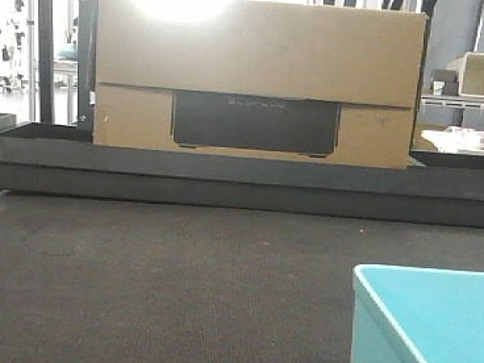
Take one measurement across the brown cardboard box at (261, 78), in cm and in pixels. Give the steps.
Actual span ≈ 46.4 cm
Endpoints: (96, 65), (417, 91)
Apparent span = √((417 - 96)² + (91 - 65)²) = 322 px
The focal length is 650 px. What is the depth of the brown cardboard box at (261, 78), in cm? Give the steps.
Distance from the camera = focal length · actual span / apparent span = 650 · 46.4 / 322 = 93.7 cm
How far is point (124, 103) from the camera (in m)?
0.93
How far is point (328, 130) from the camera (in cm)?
95.2
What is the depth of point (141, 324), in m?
0.57
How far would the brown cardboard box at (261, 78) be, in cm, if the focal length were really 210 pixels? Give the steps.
Distance from the camera = focal length · actual span / apparent span = 210 · 46.4 / 322 = 30.3 cm
